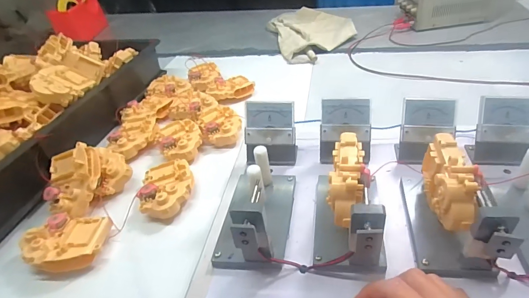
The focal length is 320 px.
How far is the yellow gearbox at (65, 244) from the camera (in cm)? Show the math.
Opposite edges: (19, 242), (103, 244)
Actual span ≈ 10.6 cm
Span in the image = √((103 - 19)² + (244 - 242)²) = 84 px
Depth = focal length × actual span / span in the image = 320 × 10.6 / 84 = 40.4 cm
